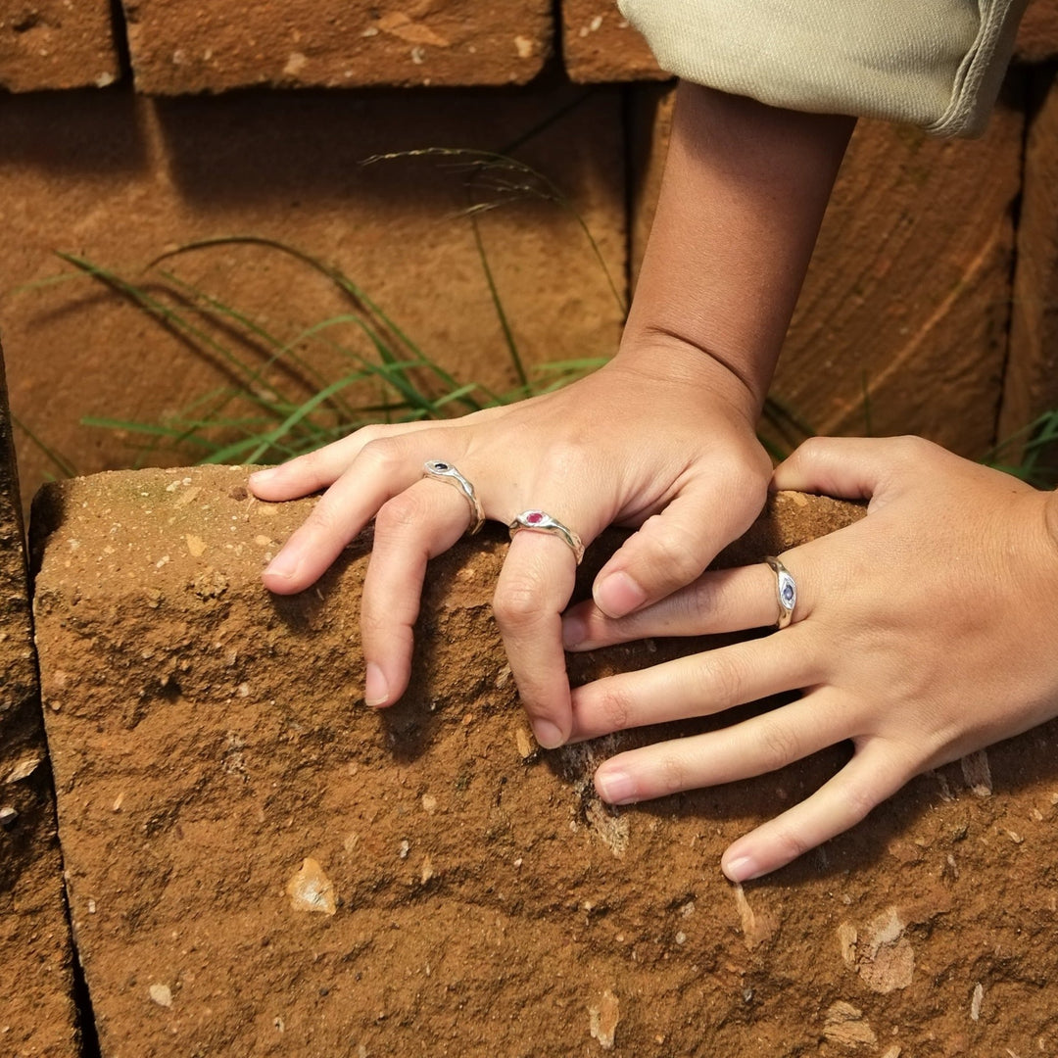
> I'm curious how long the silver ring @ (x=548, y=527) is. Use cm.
close to 2.0 cm
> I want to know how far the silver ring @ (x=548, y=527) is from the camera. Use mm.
476 mm.
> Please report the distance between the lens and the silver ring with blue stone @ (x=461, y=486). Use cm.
Approximately 48.9 cm.
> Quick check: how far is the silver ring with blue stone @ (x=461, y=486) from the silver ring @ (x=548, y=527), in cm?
It's about 2.9 cm.
